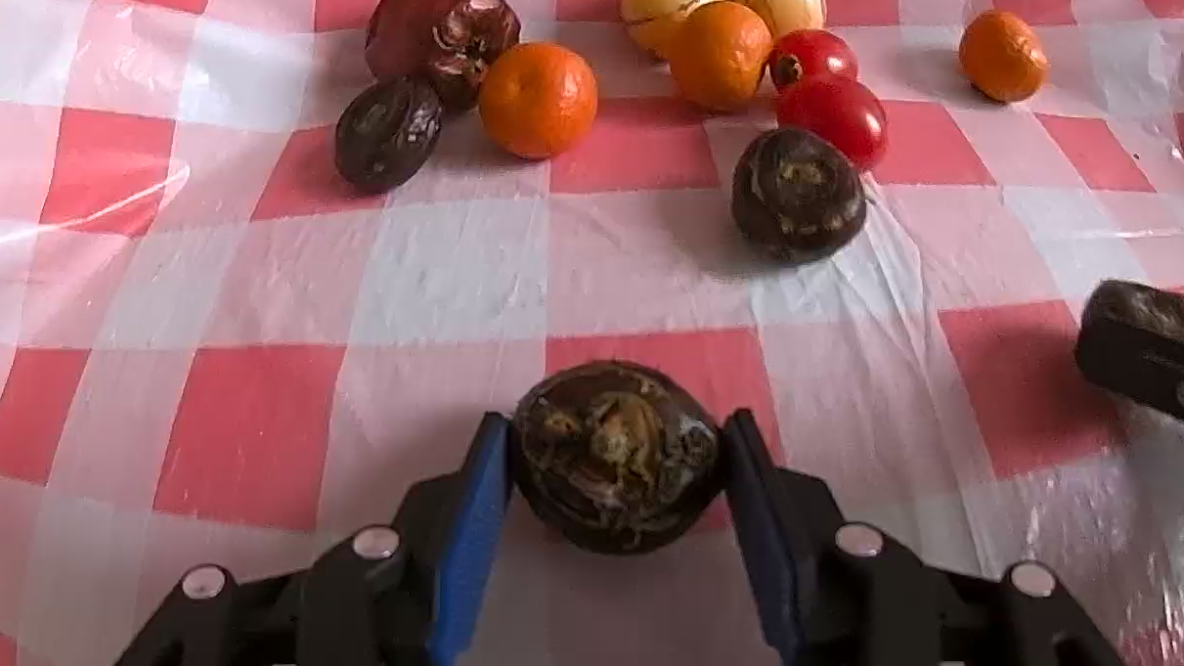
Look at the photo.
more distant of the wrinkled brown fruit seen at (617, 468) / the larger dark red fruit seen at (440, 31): The larger dark red fruit
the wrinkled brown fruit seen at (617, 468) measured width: 3.9 centimetres
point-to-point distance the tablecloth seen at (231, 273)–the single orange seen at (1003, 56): 31.8 centimetres
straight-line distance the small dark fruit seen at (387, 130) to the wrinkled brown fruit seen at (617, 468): 13.5 centimetres
